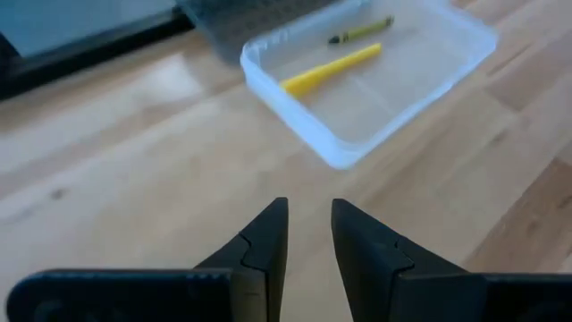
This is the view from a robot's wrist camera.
[request] How far forward, along the gripper's axis, is the dark green pencil @ [359, 31] from the tips of the jaws?
[reply] Counting only the direction the gripper points, the dark green pencil @ [359, 31] is ahead of the jaw tips by 23.9 centimeters.
[request] As viewed from the wrist camera, by how much is the dark green pencil @ [359, 31] above or below the gripper's line?
[reply] The gripper-frame vertical offset from the gripper line to the dark green pencil @ [359, 31] comes out to 8.2 centimeters up.
[request] Tell me which way, left or right, the TCP should go for the yellow pen @ [331, 70].
[reply] Relative to my fingers, the yellow pen @ [331, 70] is on my right.
[request] how far left-right is the dark green pencil @ [359, 31] relative to the hand
[reply] The lateral offset of the dark green pencil @ [359, 31] from the gripper fingertips is 6.5 centimeters right.
[request] How far is it, along the gripper's heading, from the fingertips to the yellow pen @ [331, 70]?
[reply] Along the tool axis, the yellow pen @ [331, 70] sits beyond the tool tip by 19.0 centimeters.
[request] Figure out if the end effector must move up or down in its own image frame to point at the yellow pen @ [331, 70].
[reply] In the camera picture, the vertical way to aim at the yellow pen @ [331, 70] is up.
